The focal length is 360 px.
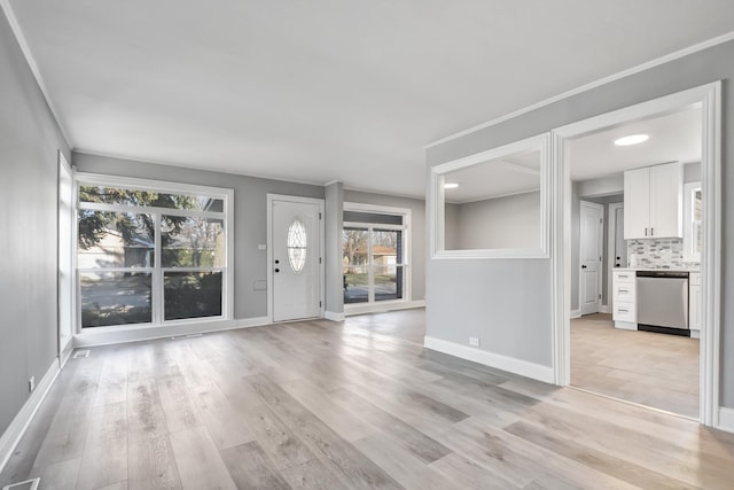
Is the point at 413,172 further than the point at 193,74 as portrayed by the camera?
Yes

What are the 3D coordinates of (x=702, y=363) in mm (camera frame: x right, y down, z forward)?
(2185, 769, 2316)

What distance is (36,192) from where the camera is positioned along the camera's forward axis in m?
2.73

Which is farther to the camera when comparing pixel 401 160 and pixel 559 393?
pixel 401 160

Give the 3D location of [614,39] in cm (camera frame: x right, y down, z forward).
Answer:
(157, -130, 226)

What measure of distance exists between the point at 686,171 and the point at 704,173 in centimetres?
392

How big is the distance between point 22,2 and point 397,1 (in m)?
2.02

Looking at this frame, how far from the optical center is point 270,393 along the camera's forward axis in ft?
9.68

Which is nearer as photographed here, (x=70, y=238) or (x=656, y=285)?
(x=70, y=238)

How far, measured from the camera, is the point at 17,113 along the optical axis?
2.28 m

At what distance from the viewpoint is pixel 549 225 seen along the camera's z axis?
125 inches

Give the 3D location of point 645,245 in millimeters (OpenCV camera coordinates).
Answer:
(4713, 0, 6027)

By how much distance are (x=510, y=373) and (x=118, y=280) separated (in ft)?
16.5

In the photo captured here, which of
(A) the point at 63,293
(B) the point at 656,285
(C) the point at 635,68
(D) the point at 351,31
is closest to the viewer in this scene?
(D) the point at 351,31

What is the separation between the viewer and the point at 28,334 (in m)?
2.54

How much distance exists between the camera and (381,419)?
245 cm

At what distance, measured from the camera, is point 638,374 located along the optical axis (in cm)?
336

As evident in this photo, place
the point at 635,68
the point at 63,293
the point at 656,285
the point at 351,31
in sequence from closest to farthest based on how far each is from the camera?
the point at 351,31 < the point at 635,68 < the point at 63,293 < the point at 656,285

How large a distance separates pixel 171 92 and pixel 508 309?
3598 mm

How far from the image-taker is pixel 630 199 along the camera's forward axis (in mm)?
5629

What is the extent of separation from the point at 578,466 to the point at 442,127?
3122 millimetres

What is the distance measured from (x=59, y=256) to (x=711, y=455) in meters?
5.44

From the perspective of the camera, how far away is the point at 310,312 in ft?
21.3
